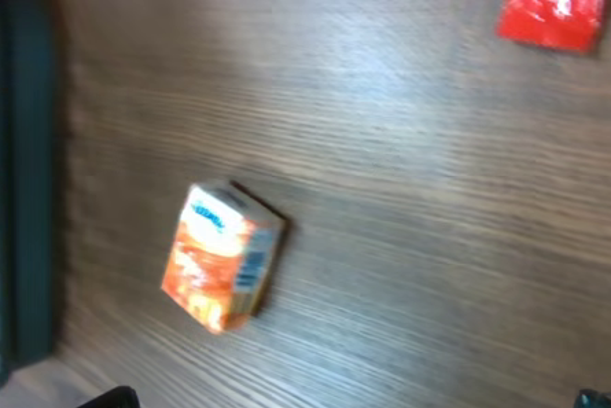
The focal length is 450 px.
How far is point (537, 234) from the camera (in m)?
0.181
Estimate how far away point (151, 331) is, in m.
0.324
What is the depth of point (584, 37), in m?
0.157
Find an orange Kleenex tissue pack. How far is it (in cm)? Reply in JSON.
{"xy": [229, 228], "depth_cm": 22.7}
